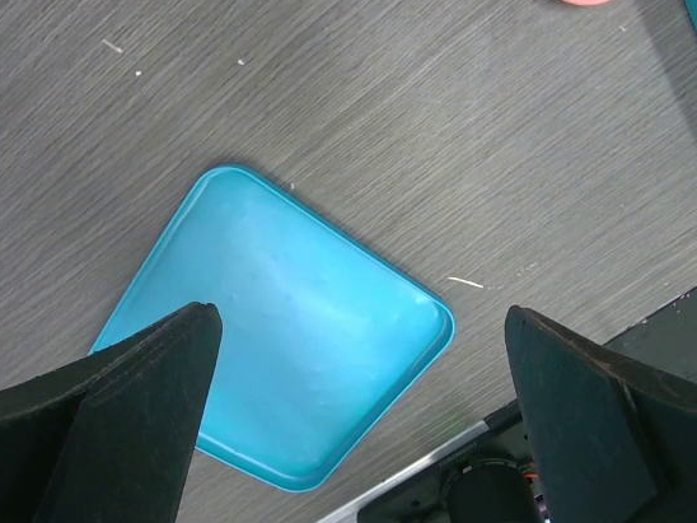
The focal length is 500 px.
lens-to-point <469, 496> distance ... 34.0 centimeters
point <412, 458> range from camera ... 37.4 centimeters
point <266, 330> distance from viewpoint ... 33.1 centimeters
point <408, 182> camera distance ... 29.4 centimeters
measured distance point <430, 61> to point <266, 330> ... 19.3 centimeters
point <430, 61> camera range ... 26.8 centimeters
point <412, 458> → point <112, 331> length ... 22.9 centimeters
